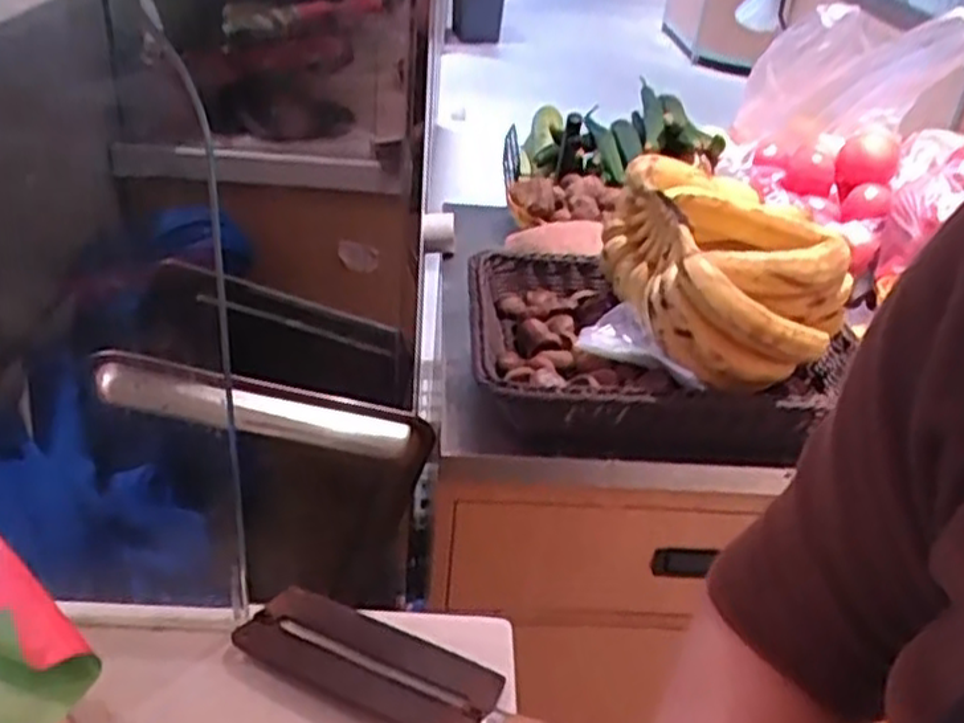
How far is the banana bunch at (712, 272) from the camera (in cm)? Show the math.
Edges: (605, 222), (832, 338)
True size ~ 25.4 cm
Apparent size = sqrt((832 - 605)**2 + (338 - 222)**2) = 255 px
Focal length ~ 890 px
Distance = focal length * true size / apparent size = 890 * 25.4 / 255 = 88.7 cm
